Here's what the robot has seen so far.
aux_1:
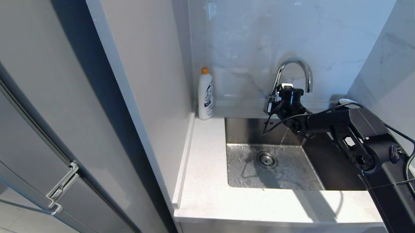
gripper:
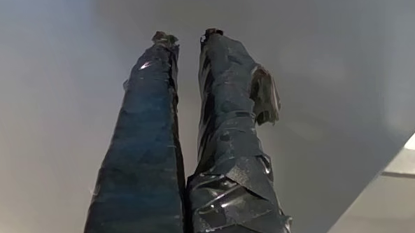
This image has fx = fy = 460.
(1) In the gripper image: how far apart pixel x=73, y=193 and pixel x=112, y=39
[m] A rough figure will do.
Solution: A string stretched from pixel x=73, y=193 to pixel x=112, y=39 would measure 0.12 metres.
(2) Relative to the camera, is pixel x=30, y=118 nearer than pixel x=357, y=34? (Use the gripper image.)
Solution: No.
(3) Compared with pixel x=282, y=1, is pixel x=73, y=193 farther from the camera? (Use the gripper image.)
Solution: Yes.
